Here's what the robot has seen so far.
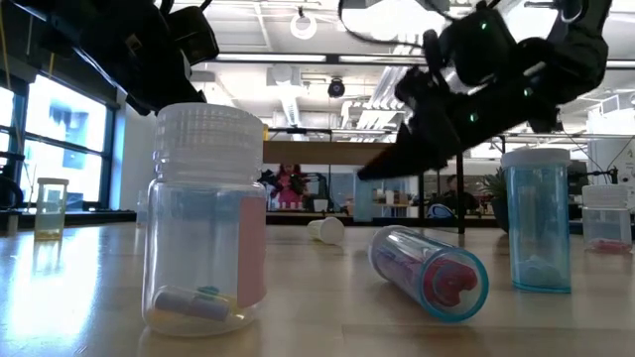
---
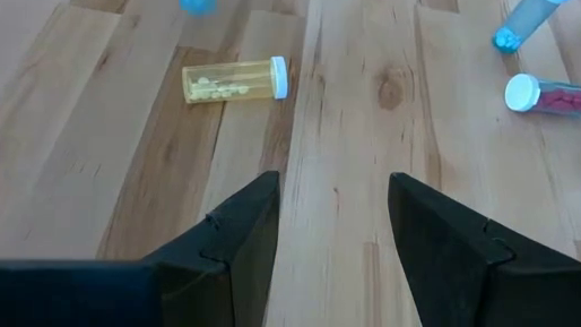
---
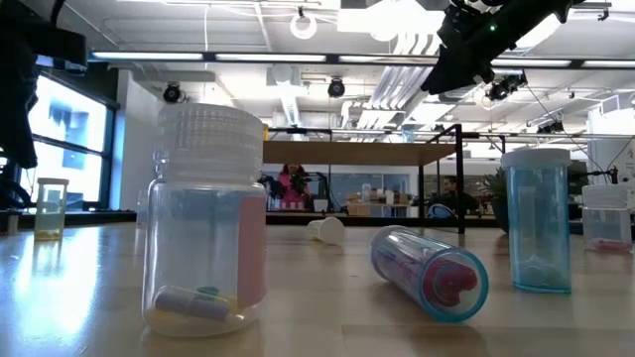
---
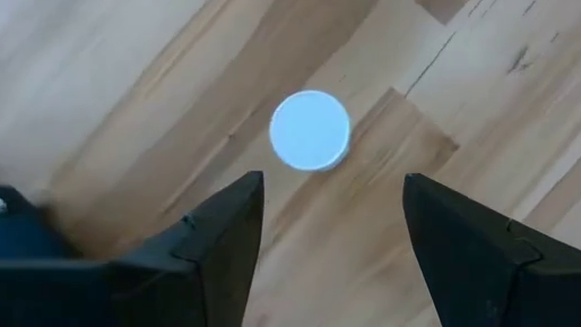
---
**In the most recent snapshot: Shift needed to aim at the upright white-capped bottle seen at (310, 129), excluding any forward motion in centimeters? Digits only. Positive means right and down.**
-0.9, -1.3

